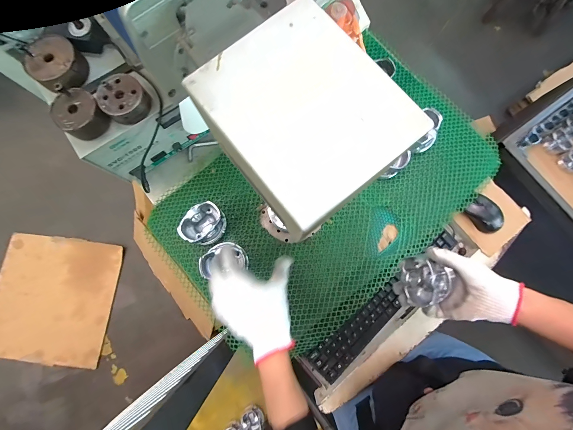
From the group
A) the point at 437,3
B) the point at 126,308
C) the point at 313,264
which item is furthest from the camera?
the point at 437,3

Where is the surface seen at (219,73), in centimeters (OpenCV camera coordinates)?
(-3.9, -8.1, 15.2)

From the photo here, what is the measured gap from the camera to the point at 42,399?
3.719 feet

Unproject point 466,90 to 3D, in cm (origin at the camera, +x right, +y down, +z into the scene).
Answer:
(96.3, -66.8, 140.7)

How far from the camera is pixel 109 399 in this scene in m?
1.163

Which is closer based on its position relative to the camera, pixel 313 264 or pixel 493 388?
pixel 493 388

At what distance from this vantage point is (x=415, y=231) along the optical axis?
1.762 feet

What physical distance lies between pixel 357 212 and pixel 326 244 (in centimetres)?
9.2

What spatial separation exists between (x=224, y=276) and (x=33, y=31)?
554mm

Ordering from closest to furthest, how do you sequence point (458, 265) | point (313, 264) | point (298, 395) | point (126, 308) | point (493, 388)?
point (493, 388)
point (298, 395)
point (458, 265)
point (313, 264)
point (126, 308)

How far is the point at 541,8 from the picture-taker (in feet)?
4.409

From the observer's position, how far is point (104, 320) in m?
1.213

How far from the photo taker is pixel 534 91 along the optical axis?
123.6cm

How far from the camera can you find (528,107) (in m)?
1.259

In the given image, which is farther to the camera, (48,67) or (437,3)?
(437,3)

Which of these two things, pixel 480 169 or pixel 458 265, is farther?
pixel 480 169

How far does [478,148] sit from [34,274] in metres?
1.770

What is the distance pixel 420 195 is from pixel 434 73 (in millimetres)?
1288

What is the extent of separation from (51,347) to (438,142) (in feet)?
5.689

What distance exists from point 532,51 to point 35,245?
278.1 cm

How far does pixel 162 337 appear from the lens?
1.303 metres

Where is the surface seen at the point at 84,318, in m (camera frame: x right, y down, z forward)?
(-0.928, 0.476, 1.211)

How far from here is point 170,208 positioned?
553 millimetres
